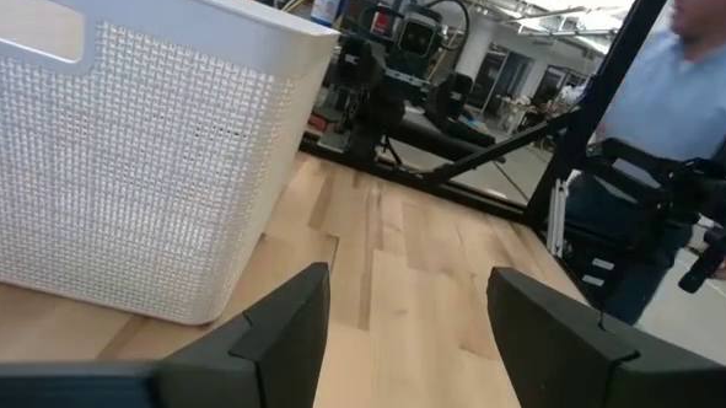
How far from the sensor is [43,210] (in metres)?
0.253

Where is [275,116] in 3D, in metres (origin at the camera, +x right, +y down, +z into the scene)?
(-0.050, -0.050, 0.230)

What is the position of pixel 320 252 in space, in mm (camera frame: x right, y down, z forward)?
(-49, 55, 455)

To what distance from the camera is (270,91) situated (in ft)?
0.722

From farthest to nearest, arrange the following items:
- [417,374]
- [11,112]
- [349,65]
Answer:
[349,65]
[417,374]
[11,112]

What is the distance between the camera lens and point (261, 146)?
23.8 cm

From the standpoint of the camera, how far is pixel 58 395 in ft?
0.115

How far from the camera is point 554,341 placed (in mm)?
73

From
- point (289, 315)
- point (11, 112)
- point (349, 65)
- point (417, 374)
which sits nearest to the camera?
point (289, 315)

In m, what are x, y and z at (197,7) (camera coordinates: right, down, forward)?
(-0.082, -0.096, 0.198)

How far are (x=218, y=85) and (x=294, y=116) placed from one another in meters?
0.067

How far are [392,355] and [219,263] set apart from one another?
0.171m

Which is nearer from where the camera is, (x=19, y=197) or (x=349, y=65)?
(x=19, y=197)

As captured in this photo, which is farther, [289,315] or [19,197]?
[19,197]

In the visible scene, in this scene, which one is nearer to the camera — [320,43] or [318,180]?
[320,43]

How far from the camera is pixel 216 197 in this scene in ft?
0.821

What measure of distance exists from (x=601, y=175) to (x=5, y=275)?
2.822 feet

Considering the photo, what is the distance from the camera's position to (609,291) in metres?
0.814

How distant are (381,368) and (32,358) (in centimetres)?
23.8

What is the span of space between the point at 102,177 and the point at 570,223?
2.596 feet

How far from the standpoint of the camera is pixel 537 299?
3.16 inches

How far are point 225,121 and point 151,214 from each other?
83 mm

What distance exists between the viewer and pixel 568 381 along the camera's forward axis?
6.9cm
